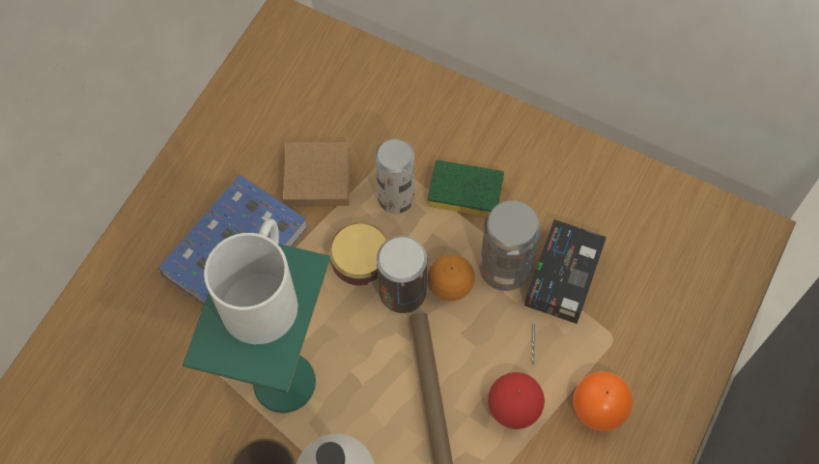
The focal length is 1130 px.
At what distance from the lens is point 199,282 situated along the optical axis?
1.557m

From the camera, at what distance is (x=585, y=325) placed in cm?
155.6

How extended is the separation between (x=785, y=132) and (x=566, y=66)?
34.9 centimetres

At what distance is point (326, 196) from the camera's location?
5.297ft

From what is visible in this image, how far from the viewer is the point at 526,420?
4.757ft

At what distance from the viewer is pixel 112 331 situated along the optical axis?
5.121 ft

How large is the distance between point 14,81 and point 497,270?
1453 millimetres

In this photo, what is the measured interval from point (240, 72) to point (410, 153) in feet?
1.199

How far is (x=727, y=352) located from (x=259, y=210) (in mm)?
678

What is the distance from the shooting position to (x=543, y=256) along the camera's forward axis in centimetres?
155.6

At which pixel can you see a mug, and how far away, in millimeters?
(251, 283), 1277 millimeters

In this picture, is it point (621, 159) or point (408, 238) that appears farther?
point (621, 159)

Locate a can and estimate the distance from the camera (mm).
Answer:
(402, 274), 1458 mm

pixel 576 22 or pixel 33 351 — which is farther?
pixel 576 22

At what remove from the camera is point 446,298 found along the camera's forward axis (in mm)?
1539

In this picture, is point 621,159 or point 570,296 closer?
point 570,296

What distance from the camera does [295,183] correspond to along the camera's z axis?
1.624m

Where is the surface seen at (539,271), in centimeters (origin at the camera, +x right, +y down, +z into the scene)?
(17.8, 5.4, 154.7)

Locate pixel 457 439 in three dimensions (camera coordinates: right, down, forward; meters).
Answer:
(0.063, 0.273, 1.491)
